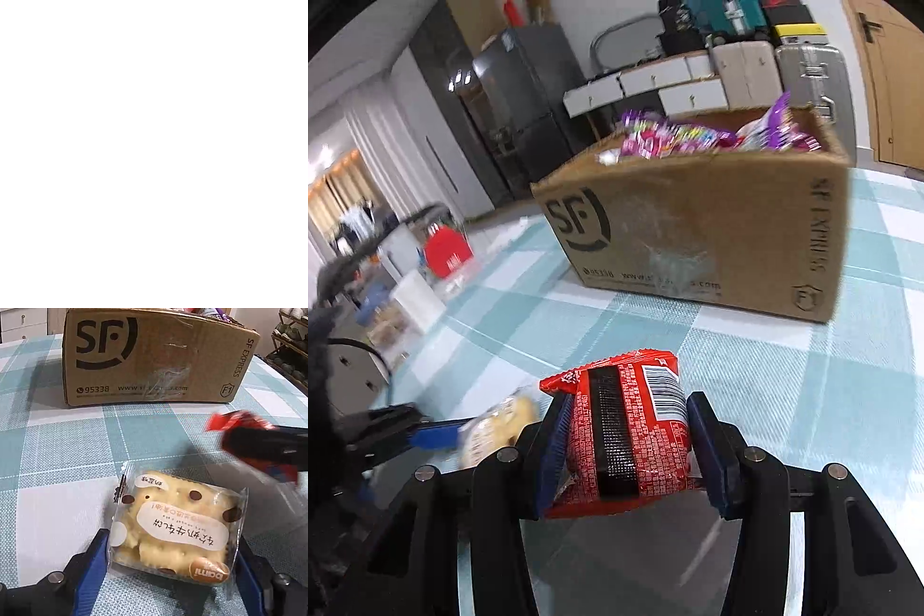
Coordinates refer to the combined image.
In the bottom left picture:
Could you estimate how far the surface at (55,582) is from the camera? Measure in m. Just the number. 0.067
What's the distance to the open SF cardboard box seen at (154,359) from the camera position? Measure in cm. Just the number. 18.2
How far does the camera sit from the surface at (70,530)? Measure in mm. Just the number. 128
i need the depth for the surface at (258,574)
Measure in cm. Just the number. 7.2
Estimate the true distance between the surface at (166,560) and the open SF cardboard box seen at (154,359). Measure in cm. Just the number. 16.2
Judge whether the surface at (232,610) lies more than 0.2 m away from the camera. No
